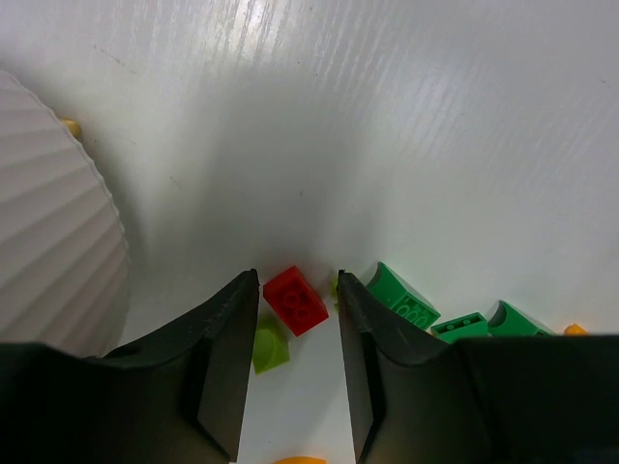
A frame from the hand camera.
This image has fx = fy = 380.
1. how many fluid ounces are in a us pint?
16 fluid ounces
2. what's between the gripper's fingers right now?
a small red toy brick
3. What's the depth to the spot at pixel <257, 136>? Reply in plain English.
Along the camera's viewing axis, the spot at pixel <257, 136> is 13.4 cm out.
4. Going by depth from the camera, is the table at <406, 116> the nearer one relative to the white dish at <48, 222>?
no
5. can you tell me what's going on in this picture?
a black two-fingered gripper is reaching down around a red toy brick on a pale surface, with green and yellowish pieces nearby and a white ridged object on the left.
6. From this vantage point, how far off is the spot at pixel <307, 369>? Reply in plain English.
Looking through the camera, the spot at pixel <307, 369> is about 17.2 cm away.
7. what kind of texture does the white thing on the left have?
ridges, like pleats
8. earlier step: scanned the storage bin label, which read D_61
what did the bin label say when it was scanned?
the bin label read D_61.
